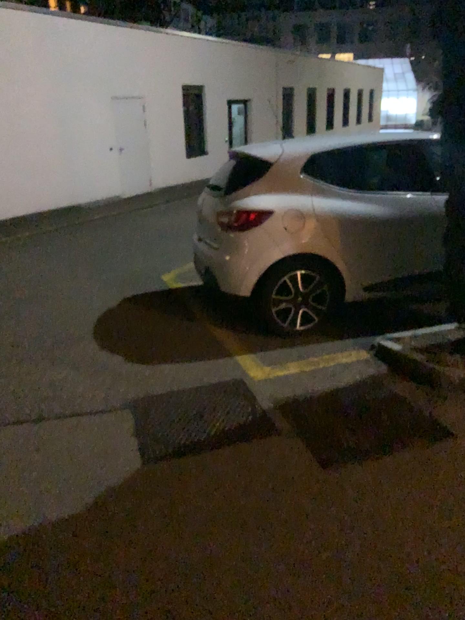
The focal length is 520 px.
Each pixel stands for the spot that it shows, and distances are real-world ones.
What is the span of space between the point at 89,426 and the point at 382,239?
2369 millimetres

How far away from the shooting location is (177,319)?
4402 millimetres

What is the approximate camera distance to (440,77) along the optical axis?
2.79 m

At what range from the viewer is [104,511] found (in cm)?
216

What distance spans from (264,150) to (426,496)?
264 centimetres

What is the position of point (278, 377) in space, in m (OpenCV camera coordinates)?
(0.30, 0.47, 3.29)

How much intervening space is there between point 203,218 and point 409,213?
1528mm

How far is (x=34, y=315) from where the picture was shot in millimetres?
4617

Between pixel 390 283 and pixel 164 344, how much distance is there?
1.73 metres

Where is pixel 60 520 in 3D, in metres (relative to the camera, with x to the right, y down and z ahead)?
(-0.70, 0.89, 2.12)

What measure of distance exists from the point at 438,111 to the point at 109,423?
2.53 m

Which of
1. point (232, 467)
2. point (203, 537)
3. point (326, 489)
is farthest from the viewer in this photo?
point (232, 467)

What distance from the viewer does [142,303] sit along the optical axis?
4.87m

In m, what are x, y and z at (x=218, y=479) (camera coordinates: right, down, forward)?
(-0.06, 0.79, 2.32)

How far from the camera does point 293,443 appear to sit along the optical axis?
101 inches

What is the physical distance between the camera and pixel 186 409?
2.96 meters

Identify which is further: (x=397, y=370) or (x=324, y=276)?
(x=324, y=276)

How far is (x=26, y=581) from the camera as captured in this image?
73.0 inches

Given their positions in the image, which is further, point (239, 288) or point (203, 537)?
point (239, 288)

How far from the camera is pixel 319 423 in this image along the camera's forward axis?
2.71 metres

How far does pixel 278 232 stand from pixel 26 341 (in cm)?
212

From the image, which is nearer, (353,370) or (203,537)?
(203,537)

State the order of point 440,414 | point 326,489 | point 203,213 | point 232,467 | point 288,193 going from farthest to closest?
point 203,213 > point 288,193 > point 440,414 > point 232,467 > point 326,489
